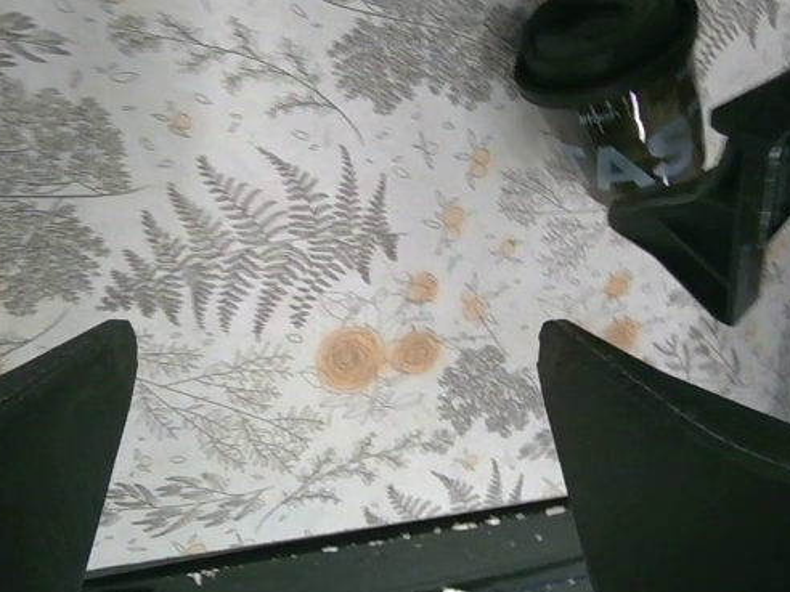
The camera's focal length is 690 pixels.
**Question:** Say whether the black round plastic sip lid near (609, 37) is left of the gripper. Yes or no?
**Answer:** No

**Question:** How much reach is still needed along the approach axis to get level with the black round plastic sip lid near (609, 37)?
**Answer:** Approximately 195mm

